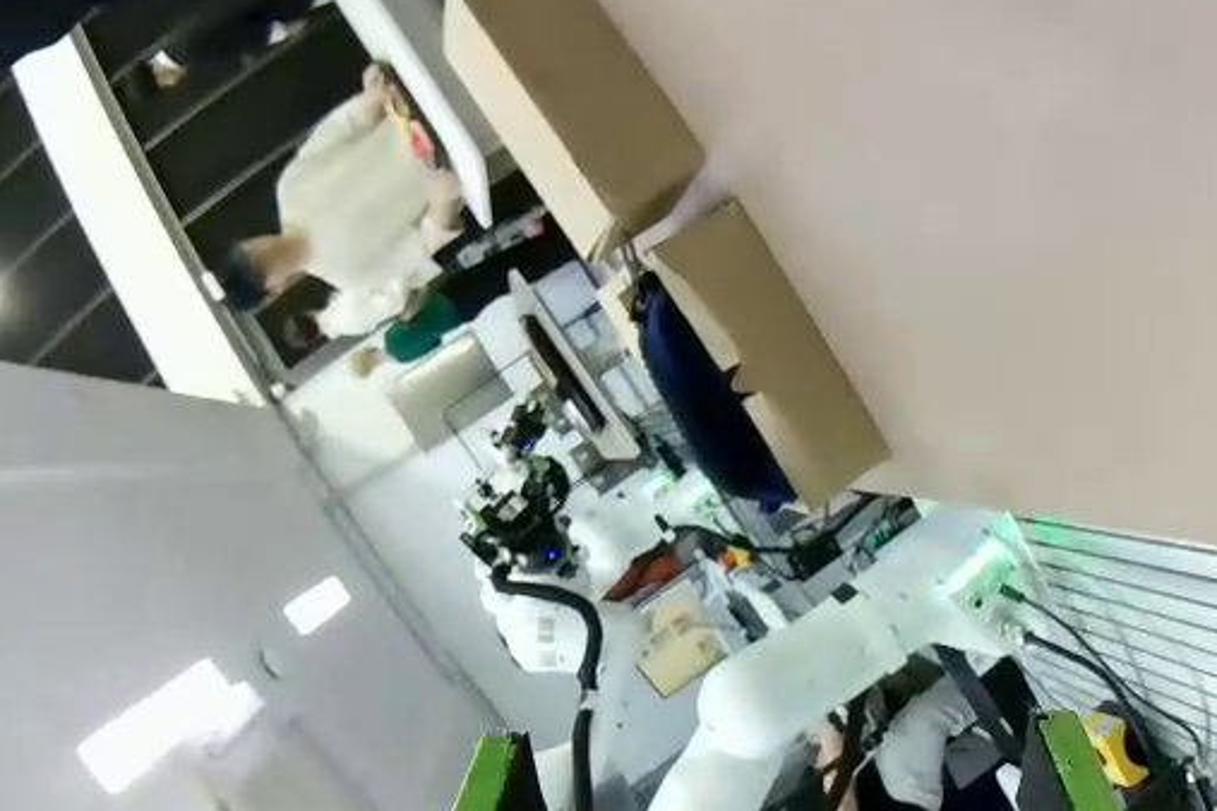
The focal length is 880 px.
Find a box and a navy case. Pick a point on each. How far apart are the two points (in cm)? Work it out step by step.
Box: at (790, 351), depth ≈ 66.0 cm
Navy case: at (692, 401), depth ≈ 68.6 cm
Gap in the image plane ≈ 8.4 cm
Depth gap = 68.6 − 66.0 = 2.6 cm
Distance = √(gap in the image plane² + depth gap²) = √(8.4² + 2.6²) = 8.8 cm
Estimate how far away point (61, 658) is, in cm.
205.4
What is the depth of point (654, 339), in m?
0.665
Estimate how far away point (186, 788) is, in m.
2.279
